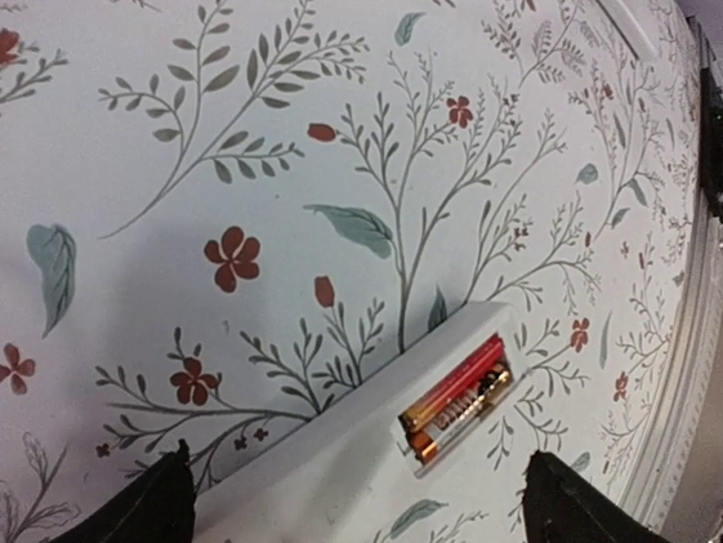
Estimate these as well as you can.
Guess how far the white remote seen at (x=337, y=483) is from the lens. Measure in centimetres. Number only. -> 10.8
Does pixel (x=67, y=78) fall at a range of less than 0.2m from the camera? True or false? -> true
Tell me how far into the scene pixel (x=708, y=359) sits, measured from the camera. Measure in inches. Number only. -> 12.4
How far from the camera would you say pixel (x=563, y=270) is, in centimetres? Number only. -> 19.2
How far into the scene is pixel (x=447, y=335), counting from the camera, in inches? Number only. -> 5.6
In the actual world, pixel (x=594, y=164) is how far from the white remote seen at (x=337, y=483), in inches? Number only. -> 8.1
